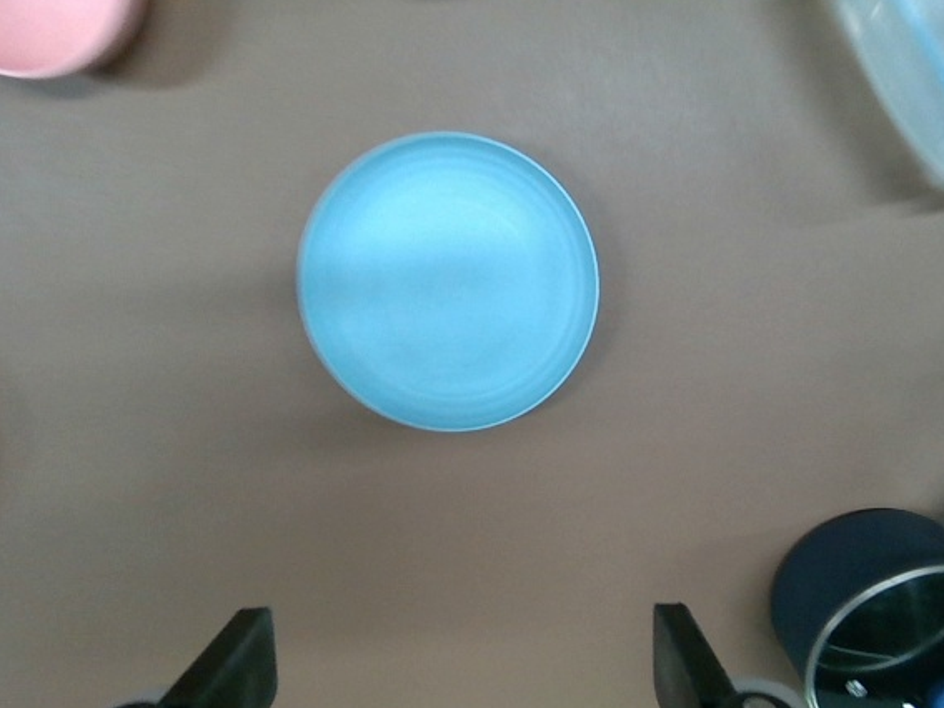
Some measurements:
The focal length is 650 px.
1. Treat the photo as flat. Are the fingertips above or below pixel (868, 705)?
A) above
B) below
A
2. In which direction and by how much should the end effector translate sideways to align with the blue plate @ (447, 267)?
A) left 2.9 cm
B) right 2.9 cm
A
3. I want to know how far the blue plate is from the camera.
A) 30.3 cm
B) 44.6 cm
B
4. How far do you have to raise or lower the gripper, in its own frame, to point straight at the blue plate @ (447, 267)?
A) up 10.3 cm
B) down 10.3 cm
A
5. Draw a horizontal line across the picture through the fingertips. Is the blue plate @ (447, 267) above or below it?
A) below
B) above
B
